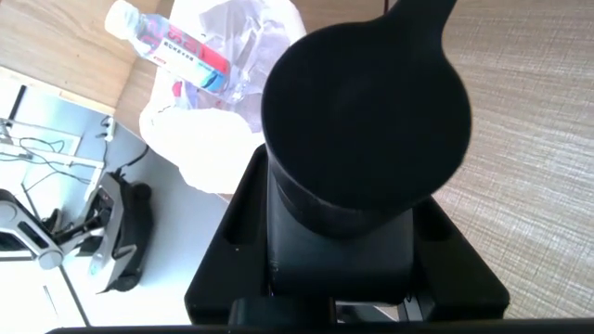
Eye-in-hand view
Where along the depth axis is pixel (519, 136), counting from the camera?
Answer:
0.246 meters or so.
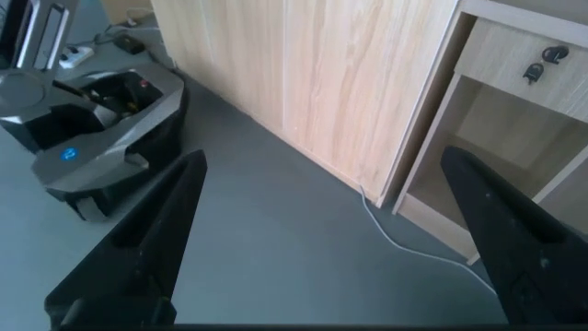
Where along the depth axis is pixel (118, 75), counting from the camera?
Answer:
1.067 meters or so.
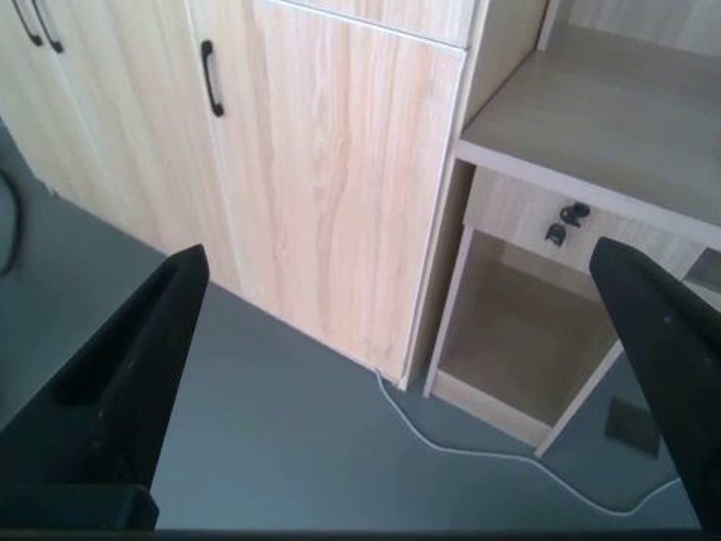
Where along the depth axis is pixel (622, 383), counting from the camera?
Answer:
1.125 meters or so.
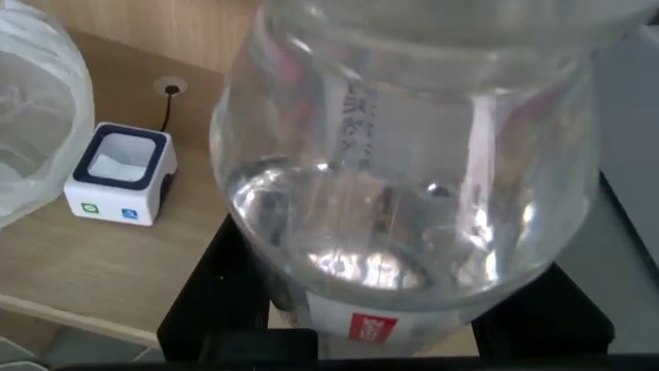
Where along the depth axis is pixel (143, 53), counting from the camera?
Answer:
0.586 meters or so.
